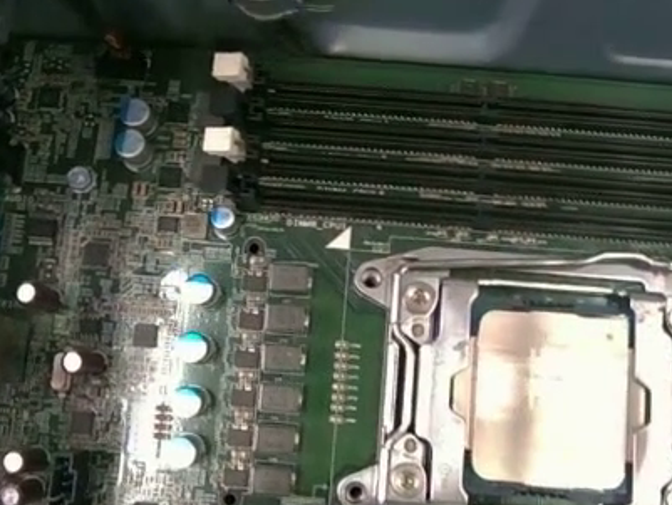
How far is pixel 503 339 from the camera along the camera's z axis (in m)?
0.170

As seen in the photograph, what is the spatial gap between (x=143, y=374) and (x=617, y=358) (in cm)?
12.4

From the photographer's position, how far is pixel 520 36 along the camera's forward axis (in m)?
0.181

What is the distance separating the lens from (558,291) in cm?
17.5

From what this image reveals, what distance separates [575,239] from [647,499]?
70 mm

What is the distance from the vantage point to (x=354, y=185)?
18.6 cm

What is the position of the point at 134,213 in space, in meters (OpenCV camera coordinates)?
(-0.056, -0.011, 0.185)

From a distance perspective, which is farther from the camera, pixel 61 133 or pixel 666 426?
pixel 61 133

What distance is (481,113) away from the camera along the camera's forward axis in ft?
0.612

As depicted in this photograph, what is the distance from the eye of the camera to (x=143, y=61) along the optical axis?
195 mm

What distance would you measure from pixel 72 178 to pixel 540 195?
12.9 cm

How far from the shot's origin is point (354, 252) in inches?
7.18

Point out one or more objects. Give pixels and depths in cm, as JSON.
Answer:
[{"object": "silver metal-framed socket", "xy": [392, 388], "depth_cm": 17.1}, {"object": "small flat square cpu", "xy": [547, 390], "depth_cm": 16.7}, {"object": "green motherboard", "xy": [101, 336], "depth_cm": 17.8}]

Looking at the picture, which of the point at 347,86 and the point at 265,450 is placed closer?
the point at 265,450

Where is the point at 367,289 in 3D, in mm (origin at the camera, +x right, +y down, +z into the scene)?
(9, 10, 179)

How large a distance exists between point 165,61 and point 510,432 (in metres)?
0.141

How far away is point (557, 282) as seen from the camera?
176 mm
